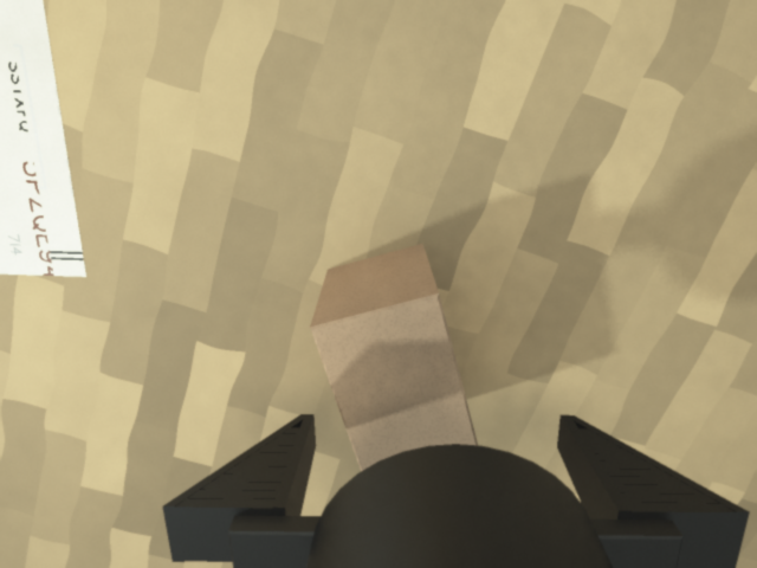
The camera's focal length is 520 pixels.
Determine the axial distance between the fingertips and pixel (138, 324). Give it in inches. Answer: 2.5
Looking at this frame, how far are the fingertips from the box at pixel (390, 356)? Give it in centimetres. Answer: 2.9
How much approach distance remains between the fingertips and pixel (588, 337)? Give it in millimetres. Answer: 71
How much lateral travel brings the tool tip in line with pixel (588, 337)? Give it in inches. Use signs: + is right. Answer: 2.9
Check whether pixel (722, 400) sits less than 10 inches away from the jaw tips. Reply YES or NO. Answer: YES
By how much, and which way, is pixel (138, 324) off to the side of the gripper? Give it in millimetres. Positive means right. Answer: -128
